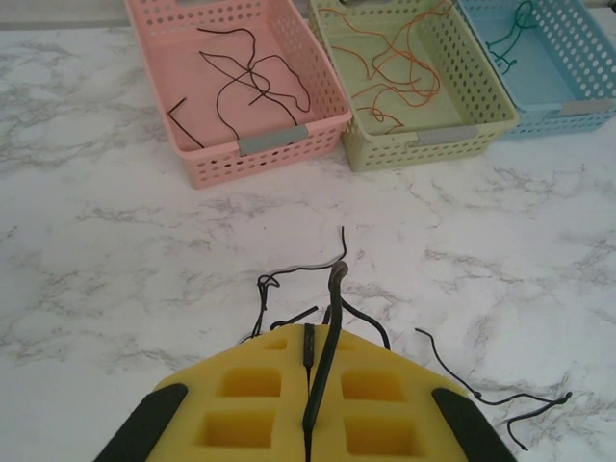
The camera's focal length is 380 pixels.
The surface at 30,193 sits 44.0 centimeters from the camera.
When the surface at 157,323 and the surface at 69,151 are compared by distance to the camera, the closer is the surface at 157,323.
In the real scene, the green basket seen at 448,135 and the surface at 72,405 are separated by 48.4 centimeters, point to point.
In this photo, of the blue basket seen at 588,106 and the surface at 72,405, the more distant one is the blue basket seen at 588,106.
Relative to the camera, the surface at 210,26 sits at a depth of 56.3 centimeters.
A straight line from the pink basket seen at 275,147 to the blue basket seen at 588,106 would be 41.5 centimeters long.
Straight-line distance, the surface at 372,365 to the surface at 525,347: 43.7 centimeters.
